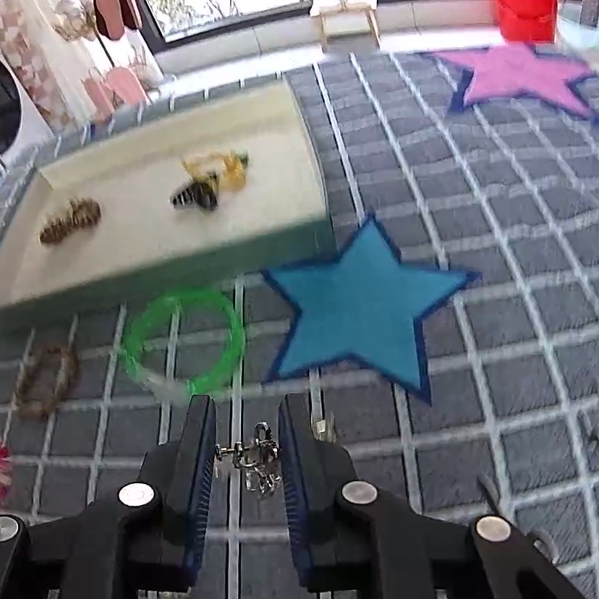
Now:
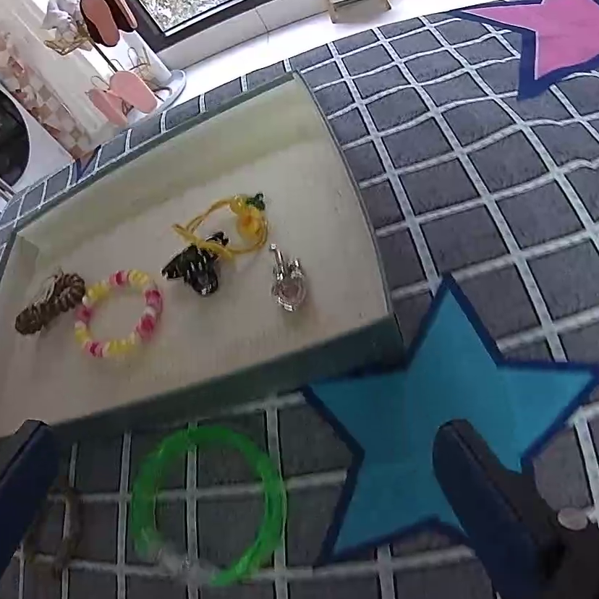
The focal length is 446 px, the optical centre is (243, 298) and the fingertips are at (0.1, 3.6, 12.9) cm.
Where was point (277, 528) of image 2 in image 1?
[237, 355]
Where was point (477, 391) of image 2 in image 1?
[384, 278]
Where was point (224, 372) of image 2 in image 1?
[206, 249]
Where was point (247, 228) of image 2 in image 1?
[231, 174]
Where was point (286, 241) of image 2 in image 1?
[260, 185]
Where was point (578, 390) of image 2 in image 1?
[457, 283]
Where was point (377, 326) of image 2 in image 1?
[317, 223]
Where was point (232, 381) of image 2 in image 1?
[211, 258]
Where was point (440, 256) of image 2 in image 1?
[368, 198]
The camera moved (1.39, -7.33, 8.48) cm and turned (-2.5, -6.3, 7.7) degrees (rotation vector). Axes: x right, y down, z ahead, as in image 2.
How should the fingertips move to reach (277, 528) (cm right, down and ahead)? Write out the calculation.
Match in image 1: (237, 355)
Lens distortion: too large to triangulate
Estimated depth: about 16.1 cm
Right of the camera: about 1.4 cm
Down from the camera: about 9.2 cm
Offset = (right, down, depth) - fingertips = (1.4, 9.2, 16.1) - (0.1, 3.6, 12.9) = (1.3, 5.6, 3.2) cm
Would closing now pinch that exact spot? no
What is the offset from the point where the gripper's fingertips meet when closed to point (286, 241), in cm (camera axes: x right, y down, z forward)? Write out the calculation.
Match in image 1: (260, 185)
Lens distortion: small
With the camera's turn undone = (260, 185) rotated by (2.5, 6.3, -7.7) degrees = (293, 158)
Parallax in y = 158 - 241 = -83 px
Pixels from centre = 158 - 298 = -140 px
Depth = (focal length * move down - pixels from centre * move ahead) / parallax = (446 * (-7.33) - (-140) * 8.48) / (-83) = (-3269.18 - (-1187.2)) / (-83) = -2081.98 / (-83) = 25.1 cm
Right of the camera = (x - centre x) * depth / focal length = (286 - 243) * 25.1 / 446 = 2.4 cm
Down from the camera = (y - centre y) * depth / focal length = (241 - 298) * 25.1 / 446 = -3.2 cm
Offset = (right, down, depth) - fingertips = (2.4, -3.2, 25.1) - (0.1, 3.6, 12.9) = (2.3, -6.8, 12.2) cm
Would closing now pinch that exact spot? no
